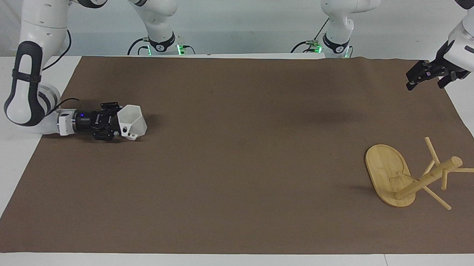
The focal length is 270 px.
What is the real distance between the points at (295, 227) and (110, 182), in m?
0.608
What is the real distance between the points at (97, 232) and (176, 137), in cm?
37.2
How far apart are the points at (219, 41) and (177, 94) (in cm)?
94.3
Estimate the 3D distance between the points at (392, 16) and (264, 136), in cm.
141.5
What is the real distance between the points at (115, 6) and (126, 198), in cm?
130.6
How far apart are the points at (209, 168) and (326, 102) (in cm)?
53.2
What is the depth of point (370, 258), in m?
0.777
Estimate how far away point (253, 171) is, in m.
0.928
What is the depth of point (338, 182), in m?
0.913
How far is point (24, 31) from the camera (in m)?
0.765
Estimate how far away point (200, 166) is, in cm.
93.5
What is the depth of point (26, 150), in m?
0.956
